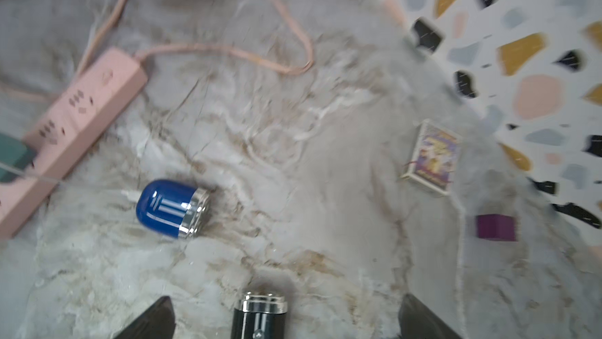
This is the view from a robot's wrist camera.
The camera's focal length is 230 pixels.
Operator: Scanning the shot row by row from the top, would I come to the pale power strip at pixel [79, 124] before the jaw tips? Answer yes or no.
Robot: Yes
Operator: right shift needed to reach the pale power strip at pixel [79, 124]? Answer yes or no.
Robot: No
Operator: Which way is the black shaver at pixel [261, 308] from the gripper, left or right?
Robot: Left
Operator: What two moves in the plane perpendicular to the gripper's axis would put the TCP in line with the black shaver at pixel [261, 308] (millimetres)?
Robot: Left 27 millimetres, down 129 millimetres
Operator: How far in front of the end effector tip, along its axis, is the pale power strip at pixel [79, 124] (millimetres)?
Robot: ~185 millimetres
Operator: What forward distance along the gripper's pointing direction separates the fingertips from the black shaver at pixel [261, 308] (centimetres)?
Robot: ~9.1 centimetres
